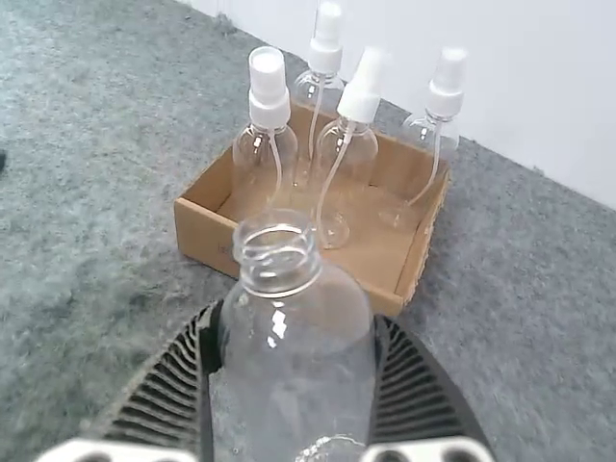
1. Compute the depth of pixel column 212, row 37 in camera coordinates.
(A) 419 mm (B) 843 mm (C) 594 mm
(C) 594 mm
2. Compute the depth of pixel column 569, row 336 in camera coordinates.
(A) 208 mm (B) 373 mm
(B) 373 mm
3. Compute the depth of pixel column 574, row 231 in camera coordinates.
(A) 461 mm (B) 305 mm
(A) 461 mm
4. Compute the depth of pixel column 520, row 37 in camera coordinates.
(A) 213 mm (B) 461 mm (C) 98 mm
(B) 461 mm
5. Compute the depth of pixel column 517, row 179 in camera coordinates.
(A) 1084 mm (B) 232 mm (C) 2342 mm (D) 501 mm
(D) 501 mm
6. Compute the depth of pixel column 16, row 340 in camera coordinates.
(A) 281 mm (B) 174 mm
(A) 281 mm
